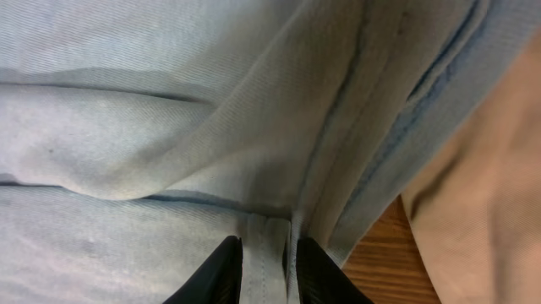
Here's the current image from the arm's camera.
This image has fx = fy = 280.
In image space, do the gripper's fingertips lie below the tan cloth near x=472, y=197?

yes

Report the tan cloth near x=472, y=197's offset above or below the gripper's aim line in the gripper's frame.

up by 0.019m

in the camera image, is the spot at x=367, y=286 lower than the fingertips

yes

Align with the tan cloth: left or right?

right

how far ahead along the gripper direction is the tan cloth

0.006m

